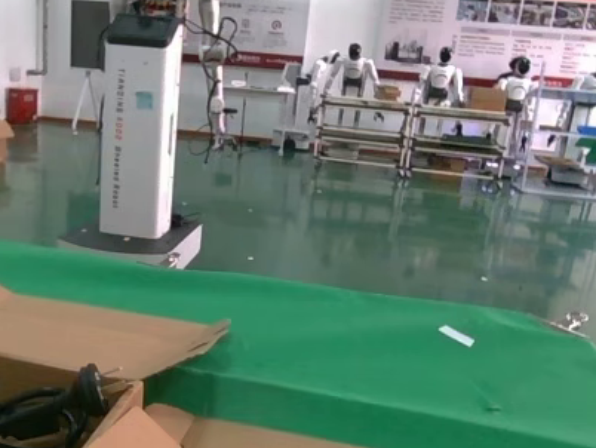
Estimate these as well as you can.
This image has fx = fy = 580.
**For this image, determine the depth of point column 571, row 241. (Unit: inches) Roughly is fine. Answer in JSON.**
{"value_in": 172}

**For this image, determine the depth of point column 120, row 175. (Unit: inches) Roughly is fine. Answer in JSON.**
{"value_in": 101}

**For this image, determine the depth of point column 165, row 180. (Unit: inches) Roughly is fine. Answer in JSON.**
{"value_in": 103}

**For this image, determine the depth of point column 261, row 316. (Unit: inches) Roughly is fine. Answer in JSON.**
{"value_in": 27}

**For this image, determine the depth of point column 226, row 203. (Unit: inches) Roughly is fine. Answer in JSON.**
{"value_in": 171}

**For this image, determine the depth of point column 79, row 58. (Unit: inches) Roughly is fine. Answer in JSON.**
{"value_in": 257}

